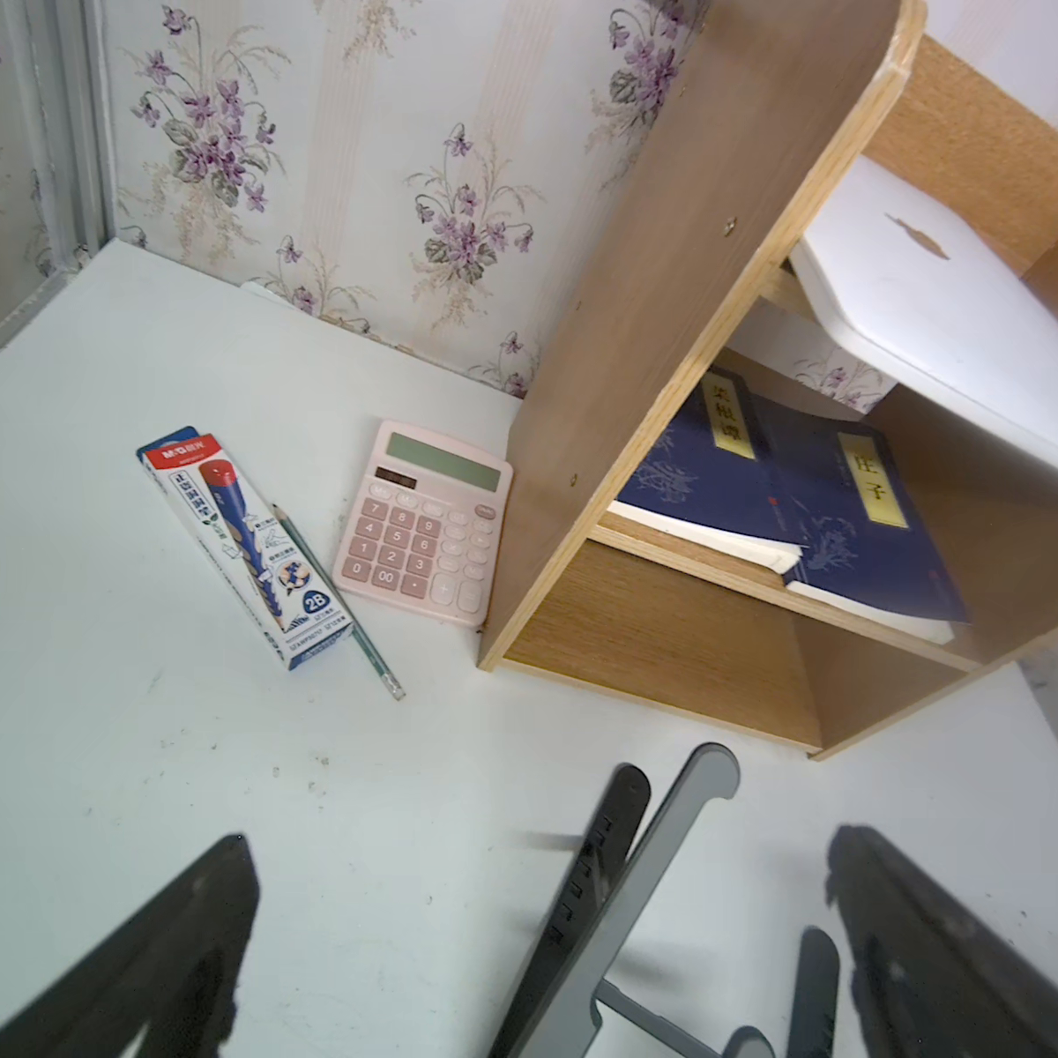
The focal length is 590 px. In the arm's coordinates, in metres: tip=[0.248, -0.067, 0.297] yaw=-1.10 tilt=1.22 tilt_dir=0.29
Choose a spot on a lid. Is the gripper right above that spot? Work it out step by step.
Lid: at (917, 299)
Where the gripper would land: (299, 999)
Offset right in the picture ≈ 0.150 m
Offset up in the picture ≈ 0.204 m
Picture right, in the arm's axes = (cos(yaw), sin(yaw)) = (cos(-1.10), sin(-1.10)) = (0.454, -0.891)
Picture up, in the arm's axes = (-sin(yaw), cos(yaw)) = (0.891, 0.454)
Move = offset right × picture right + offset up × picture up = 0.150 × (0.454, -0.891) + 0.204 × (0.891, 0.454) = (0.250, -0.041) m
New position = tip + move = (0.248, -0.067) + (0.250, -0.041) = (0.498, -0.108) m
Length of the move = √(0.250² + (-0.041)²) = 0.253 m
Lined up (within 0.02 m)? 0.253 ≥ 0.02, so no
